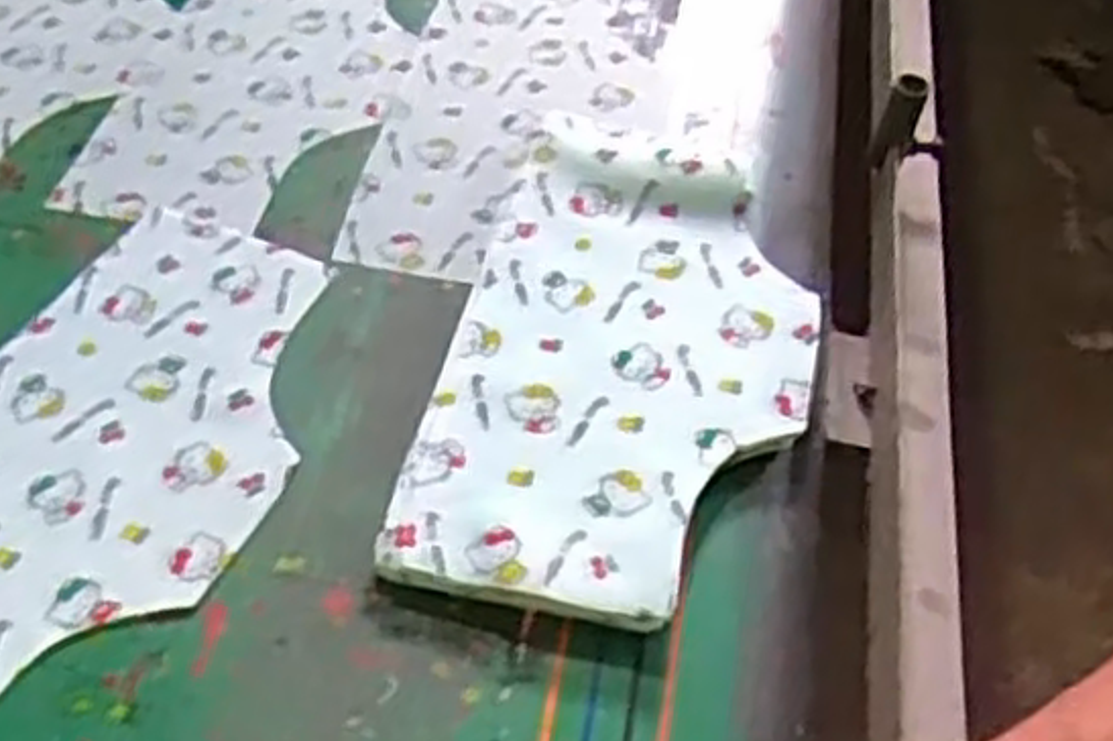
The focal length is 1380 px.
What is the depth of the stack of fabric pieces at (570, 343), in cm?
69.2
